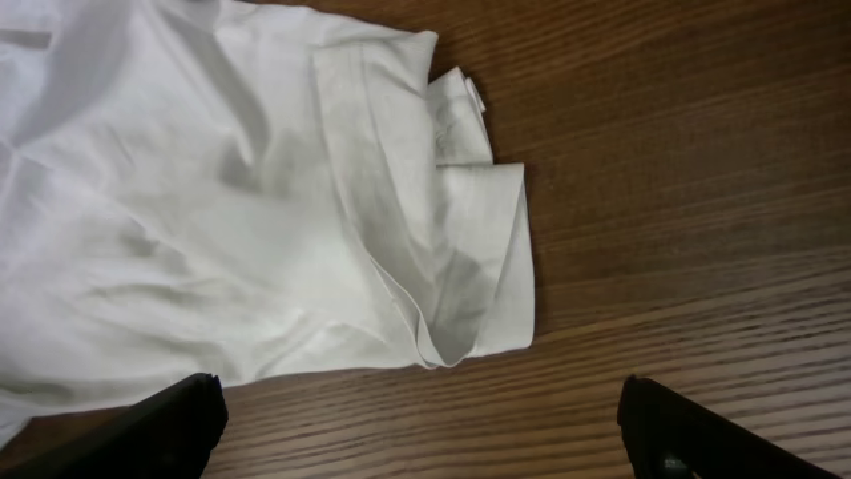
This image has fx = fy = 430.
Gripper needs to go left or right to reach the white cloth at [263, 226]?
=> left
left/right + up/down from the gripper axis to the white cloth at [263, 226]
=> left: 3.4 inches / down: 0.9 inches
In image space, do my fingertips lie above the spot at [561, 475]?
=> yes
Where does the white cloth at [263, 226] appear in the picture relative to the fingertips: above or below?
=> above
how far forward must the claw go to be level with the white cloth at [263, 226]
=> 5.7 inches
